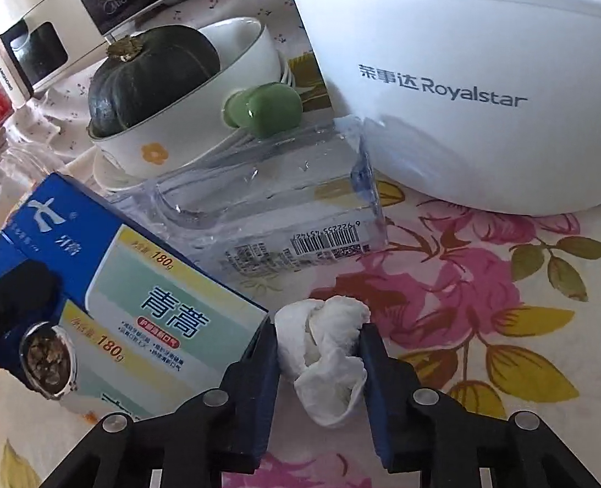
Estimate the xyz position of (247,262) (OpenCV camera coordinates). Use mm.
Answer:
(-24, 9, 155)

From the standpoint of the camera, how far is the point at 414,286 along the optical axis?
144mm

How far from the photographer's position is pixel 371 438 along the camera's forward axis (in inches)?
4.40

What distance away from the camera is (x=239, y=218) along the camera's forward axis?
13.6 centimetres

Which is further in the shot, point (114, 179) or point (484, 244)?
point (114, 179)

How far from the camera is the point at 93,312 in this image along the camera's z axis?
3.92 inches

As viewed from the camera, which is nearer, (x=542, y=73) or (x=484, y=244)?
(x=542, y=73)

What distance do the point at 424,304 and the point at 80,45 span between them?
506mm

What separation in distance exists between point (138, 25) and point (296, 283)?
355 mm

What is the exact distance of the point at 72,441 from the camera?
147mm

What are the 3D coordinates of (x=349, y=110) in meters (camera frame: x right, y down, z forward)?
(0.022, -0.063, 0.149)

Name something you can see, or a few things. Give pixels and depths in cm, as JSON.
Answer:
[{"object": "flowered tablecloth", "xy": [566, 301], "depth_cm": 11.3}, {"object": "white Royalstar pot", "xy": [484, 54], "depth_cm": 8.4}]

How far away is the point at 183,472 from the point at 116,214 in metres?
0.11

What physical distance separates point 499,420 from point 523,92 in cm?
10.1

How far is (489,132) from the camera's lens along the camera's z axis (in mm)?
106

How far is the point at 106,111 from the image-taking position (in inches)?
7.16

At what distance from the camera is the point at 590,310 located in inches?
4.19

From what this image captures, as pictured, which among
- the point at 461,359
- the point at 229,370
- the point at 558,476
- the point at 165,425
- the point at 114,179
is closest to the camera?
the point at 558,476
